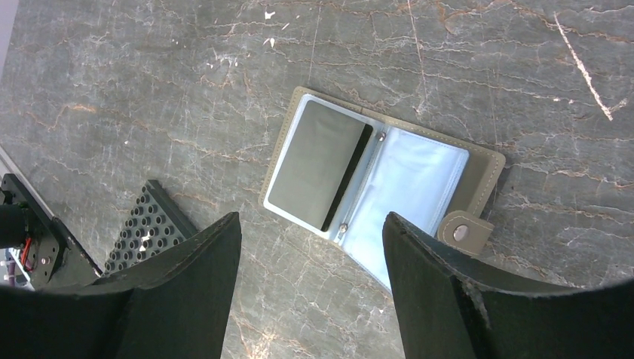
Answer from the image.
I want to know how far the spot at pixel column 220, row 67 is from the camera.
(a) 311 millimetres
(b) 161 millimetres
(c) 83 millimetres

(a) 311 millimetres

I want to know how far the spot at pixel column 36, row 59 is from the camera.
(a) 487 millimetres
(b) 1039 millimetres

(a) 487 millimetres

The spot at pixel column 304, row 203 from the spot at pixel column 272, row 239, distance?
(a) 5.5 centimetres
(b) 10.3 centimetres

(a) 5.5 centimetres

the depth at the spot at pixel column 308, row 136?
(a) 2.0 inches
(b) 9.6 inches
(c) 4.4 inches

(b) 9.6 inches

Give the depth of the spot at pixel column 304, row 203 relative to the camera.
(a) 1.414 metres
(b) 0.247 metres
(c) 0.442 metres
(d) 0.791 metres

(b) 0.247 metres

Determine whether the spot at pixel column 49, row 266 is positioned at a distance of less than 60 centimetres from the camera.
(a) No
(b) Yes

(b) Yes

